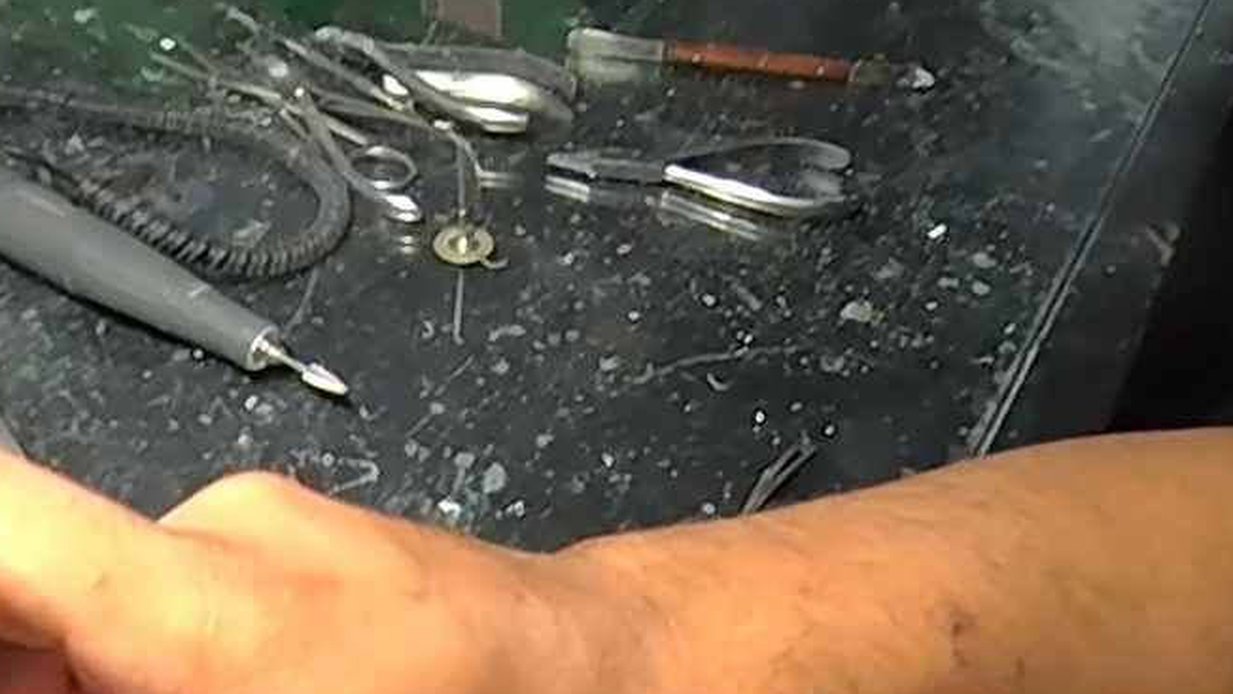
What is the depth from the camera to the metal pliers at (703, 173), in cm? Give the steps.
Edges: (548, 165), (853, 165)
Actual span parallel to the image plane ≈ 12.7 cm
Span in the image = 853 − 548 = 305 px
Focal length ≈ 1090 px
Distance from the camera = focal length × actual span ÷ span in the image = 1090 × 12.7 ÷ 305 = 45.4 cm
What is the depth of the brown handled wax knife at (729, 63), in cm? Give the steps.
Edges: (565, 42), (932, 75)
Actual span parallel to the image plane ≈ 17.7 cm
Span in the image = √((932 − 565)² + (75 − 42)²) = 368 px
Distance from the camera = focal length × actual span ÷ span in the image = 1090 × 17.7 ÷ 368 = 52.4 cm
